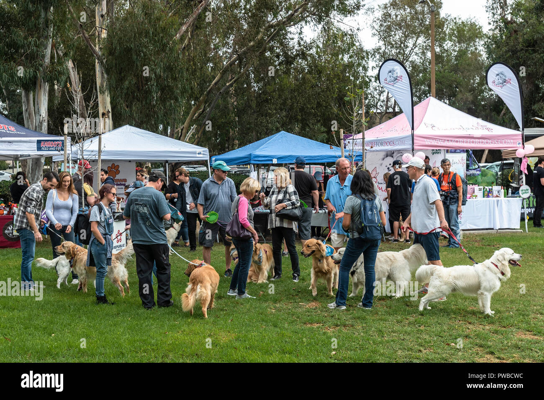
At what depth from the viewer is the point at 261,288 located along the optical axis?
24.7 feet

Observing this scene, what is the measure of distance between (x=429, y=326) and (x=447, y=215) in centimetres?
642

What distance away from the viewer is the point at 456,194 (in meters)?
11.2

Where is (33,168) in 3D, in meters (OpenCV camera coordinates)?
(-8.77, -1.15, 17.73)

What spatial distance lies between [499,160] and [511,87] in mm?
31332

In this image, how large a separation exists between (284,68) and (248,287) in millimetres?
21370

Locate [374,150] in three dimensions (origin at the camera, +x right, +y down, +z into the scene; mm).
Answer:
(2797, -1361, 13125)

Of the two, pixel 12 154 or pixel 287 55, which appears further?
pixel 287 55

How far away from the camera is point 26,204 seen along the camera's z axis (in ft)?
22.8

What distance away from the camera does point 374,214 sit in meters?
5.80

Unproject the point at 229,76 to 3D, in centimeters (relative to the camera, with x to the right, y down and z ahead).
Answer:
(-232, -672, 2630)

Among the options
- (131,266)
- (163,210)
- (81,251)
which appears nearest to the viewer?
(163,210)

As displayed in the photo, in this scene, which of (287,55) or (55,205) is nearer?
(55,205)

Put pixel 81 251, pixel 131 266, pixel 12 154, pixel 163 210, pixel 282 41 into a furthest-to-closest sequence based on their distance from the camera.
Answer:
1. pixel 282 41
2. pixel 12 154
3. pixel 131 266
4. pixel 81 251
5. pixel 163 210

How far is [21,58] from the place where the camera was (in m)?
17.9

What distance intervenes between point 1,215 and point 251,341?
9417mm

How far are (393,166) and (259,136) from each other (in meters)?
17.7

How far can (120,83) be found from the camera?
64.4ft

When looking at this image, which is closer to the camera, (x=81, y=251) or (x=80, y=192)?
(x=81, y=251)

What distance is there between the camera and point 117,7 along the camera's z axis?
921 inches

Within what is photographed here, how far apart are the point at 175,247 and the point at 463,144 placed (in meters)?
7.86
